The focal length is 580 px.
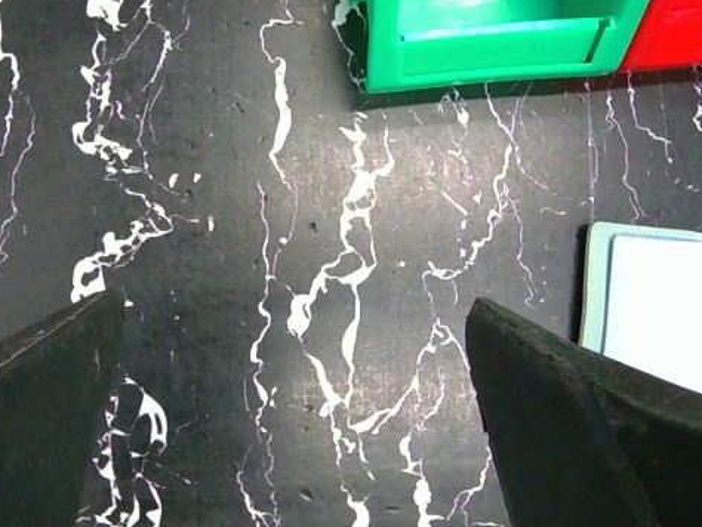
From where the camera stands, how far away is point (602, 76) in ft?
1.019

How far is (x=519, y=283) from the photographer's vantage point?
307 millimetres

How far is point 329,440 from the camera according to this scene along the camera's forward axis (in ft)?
0.970

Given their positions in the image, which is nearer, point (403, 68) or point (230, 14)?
point (403, 68)

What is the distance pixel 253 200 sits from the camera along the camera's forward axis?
28.7cm

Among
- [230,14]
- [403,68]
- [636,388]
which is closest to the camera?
[636,388]

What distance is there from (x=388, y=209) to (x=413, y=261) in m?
0.029

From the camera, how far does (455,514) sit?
1.003ft

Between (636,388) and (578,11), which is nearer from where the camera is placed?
(636,388)

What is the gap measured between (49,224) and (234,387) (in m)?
0.122

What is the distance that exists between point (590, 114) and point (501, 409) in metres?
0.232

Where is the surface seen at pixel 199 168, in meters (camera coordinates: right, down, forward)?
(-0.076, -0.048, 0.283)

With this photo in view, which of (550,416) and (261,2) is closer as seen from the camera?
(550,416)

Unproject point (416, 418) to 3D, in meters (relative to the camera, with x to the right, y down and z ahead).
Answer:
(0.033, 0.078, 0.302)

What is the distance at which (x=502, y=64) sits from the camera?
0.267 metres

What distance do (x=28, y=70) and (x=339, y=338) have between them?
0.205 metres

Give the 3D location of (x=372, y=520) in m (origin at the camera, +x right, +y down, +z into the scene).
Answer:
(0.010, 0.129, 0.300)

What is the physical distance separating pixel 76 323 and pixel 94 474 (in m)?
0.200

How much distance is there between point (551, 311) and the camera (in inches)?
12.19

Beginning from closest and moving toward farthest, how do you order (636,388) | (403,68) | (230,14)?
(636,388)
(403,68)
(230,14)

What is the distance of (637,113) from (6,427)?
12.69 inches

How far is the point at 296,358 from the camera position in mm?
292

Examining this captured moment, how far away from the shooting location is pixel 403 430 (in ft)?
0.987
